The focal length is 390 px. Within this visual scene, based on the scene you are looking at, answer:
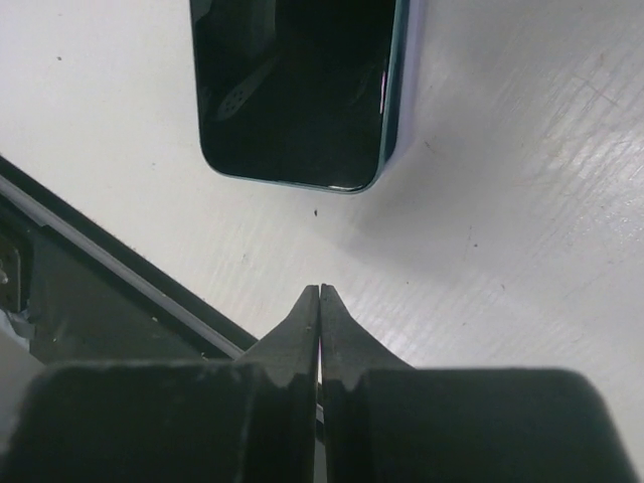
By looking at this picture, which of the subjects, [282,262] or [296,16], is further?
[282,262]

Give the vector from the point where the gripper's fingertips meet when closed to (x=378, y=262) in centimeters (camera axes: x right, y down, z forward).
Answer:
(2.6, -0.9, 2.0)

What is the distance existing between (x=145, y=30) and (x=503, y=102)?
14.9cm

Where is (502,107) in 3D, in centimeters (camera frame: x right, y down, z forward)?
(6.1, -4.5, 13.0)

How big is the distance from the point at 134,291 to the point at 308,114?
0.559ft

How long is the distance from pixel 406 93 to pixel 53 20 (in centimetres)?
17.0

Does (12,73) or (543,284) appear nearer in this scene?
(543,284)

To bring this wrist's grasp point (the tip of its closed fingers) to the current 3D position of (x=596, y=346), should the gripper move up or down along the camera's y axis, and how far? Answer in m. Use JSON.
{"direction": "down", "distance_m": 0.024}

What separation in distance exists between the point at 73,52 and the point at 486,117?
0.189 m

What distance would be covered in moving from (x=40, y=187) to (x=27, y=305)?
10.2cm

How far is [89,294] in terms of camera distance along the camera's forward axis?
25.1 centimetres

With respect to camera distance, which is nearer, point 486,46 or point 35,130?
point 486,46

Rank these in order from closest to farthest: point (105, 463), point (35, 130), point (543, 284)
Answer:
point (105, 463), point (543, 284), point (35, 130)

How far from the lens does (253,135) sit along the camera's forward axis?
0.146 meters

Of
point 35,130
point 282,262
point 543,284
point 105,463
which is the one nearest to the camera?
point 105,463

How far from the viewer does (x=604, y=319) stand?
14.4cm

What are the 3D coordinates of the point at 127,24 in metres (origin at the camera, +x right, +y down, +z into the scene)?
(-0.085, -0.095, 0.168)

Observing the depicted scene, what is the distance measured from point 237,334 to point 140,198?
3.59 inches

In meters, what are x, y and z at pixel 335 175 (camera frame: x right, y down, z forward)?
(0.005, -0.024, 0.142)

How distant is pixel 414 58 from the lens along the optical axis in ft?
0.438

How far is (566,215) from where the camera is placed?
135 mm

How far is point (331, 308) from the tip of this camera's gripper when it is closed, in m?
0.036

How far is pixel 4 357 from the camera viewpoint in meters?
0.336

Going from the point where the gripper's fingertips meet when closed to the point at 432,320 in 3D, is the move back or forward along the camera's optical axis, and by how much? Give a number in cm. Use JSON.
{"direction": "forward", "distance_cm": 2.2}

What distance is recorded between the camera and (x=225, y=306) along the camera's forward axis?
214mm

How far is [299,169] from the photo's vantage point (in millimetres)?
145

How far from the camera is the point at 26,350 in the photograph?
31.4cm
